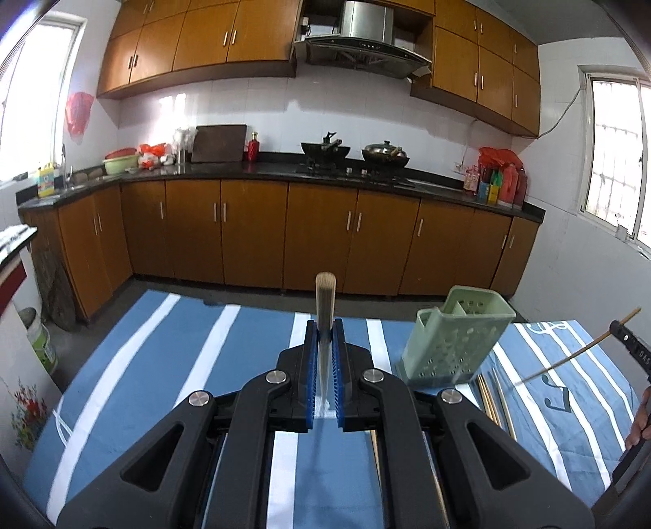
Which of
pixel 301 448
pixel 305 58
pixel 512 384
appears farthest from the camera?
pixel 305 58

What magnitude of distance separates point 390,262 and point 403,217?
290 mm

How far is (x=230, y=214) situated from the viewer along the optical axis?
1.32 metres

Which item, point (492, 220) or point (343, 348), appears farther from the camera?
point (492, 220)

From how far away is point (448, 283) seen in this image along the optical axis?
1.62m

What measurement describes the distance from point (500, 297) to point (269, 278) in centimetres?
136.2

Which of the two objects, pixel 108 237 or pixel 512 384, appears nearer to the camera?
pixel 512 384

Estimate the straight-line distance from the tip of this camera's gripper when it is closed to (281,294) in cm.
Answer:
151.1

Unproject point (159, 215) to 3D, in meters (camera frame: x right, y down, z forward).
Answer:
(-1.009, -0.300, 1.275)

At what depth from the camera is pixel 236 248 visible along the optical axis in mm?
1413

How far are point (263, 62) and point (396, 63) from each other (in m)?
0.85

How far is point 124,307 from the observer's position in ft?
3.91

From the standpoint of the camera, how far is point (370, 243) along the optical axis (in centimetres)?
145.0

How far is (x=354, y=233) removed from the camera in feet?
4.65

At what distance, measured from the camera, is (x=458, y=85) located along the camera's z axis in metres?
1.19

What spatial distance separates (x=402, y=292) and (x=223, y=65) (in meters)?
1.92

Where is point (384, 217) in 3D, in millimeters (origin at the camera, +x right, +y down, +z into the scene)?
(337, -266, 1380)

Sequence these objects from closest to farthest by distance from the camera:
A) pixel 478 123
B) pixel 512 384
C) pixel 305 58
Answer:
pixel 512 384 < pixel 305 58 < pixel 478 123

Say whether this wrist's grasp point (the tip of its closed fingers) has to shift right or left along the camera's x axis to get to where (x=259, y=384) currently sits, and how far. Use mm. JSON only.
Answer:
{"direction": "left", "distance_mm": 21}

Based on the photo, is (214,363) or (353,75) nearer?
(214,363)

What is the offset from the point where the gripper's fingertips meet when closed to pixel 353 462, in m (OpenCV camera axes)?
(0.032, 0.183, 0.082)

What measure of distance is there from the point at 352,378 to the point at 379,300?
1639mm

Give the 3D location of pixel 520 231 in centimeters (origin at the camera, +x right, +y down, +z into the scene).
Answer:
(146.1, -24.2, 144.9)

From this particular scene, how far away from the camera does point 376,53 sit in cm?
108.5

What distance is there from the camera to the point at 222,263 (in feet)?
4.77

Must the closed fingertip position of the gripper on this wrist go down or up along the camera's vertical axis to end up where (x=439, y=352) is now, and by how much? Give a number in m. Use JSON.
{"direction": "down", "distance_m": 0.077}

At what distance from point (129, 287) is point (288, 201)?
1284 millimetres
